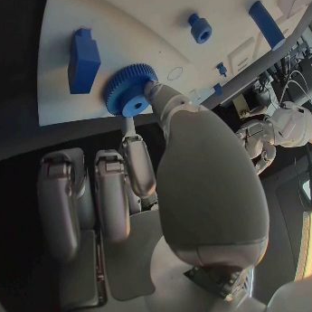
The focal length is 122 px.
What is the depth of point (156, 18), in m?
0.06
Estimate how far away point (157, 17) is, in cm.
6.1
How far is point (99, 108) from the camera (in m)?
0.13
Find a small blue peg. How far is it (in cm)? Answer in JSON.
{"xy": [198, 28], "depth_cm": 6.5}
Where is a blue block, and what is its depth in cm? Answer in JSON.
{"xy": [84, 61], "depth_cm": 4.8}
